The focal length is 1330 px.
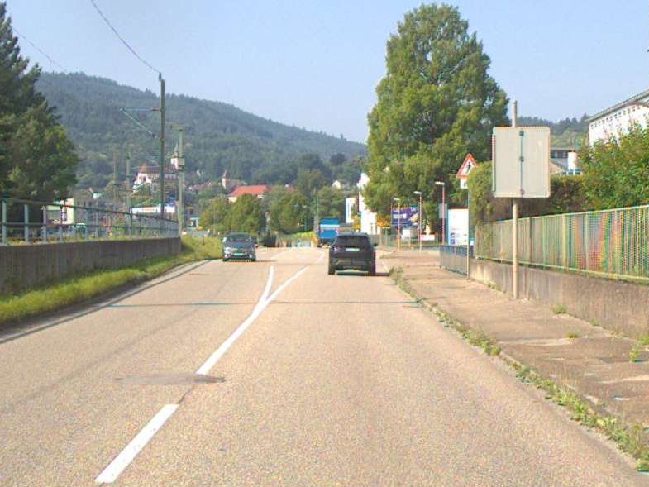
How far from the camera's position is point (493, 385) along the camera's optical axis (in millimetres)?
14297

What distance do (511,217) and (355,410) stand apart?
81.0 feet

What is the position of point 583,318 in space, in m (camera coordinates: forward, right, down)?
(23.04, 4.49, 1.25)

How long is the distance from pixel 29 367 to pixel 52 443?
6007 millimetres

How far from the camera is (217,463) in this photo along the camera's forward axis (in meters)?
9.29

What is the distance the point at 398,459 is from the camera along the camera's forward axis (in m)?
9.50

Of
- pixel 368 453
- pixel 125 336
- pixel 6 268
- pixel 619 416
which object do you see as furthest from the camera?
pixel 6 268

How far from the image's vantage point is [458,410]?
1227cm

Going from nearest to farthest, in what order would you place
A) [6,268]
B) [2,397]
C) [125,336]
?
[2,397] → [125,336] → [6,268]

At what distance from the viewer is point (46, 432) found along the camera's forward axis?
1071 cm

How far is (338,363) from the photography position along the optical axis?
16.8 metres

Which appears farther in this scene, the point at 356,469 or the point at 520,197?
the point at 520,197

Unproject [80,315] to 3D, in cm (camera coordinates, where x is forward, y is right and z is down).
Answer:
(2629, -477, 134)

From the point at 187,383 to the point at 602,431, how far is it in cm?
506

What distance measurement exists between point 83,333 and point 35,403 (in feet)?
29.2

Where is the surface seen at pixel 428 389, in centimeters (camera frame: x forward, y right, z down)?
(1381, 108, 145)

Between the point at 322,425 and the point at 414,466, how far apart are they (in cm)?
206

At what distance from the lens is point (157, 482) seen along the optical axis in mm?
8477

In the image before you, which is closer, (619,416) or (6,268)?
(619,416)

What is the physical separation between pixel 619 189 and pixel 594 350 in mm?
7051

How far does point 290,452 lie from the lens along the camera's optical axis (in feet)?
32.2

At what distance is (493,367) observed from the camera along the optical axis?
53.7 feet

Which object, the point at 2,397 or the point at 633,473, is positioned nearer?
the point at 633,473
